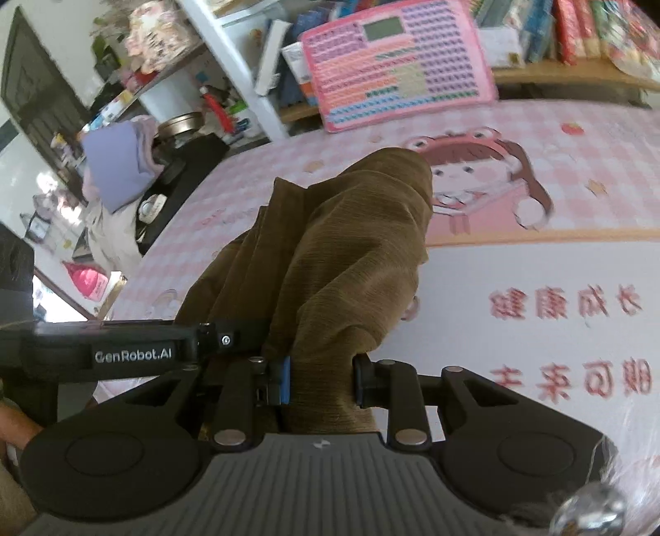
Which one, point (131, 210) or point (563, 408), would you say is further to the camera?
point (131, 210)

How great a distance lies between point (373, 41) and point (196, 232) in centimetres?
45.8

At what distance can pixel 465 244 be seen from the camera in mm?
254

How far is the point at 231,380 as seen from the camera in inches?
3.16

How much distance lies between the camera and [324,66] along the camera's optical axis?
465 millimetres

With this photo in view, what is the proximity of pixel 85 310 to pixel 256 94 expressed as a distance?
2427mm

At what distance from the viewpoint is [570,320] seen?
167mm

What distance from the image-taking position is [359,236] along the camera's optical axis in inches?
5.81

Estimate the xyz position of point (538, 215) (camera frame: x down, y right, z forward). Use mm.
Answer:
(-56, 206, 233)

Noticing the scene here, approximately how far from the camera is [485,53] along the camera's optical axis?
36.4 cm

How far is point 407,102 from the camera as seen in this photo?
44.3 centimetres

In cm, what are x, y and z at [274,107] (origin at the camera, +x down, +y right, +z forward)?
(-36.3, -9.8, 59.7)

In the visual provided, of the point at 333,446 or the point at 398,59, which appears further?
the point at 398,59

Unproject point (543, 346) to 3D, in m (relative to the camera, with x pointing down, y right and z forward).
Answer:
(0.050, 0.156, 0.169)

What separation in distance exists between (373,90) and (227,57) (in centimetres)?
30.1

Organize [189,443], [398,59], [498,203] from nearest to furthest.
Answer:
[189,443], [498,203], [398,59]

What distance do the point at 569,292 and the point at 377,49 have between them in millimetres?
471

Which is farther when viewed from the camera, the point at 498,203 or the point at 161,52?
the point at 161,52

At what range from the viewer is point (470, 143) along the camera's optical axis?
0.344 m

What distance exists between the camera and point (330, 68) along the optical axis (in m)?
0.463

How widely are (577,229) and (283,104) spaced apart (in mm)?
643

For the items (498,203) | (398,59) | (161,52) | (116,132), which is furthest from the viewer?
(116,132)

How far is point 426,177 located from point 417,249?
0.057 m
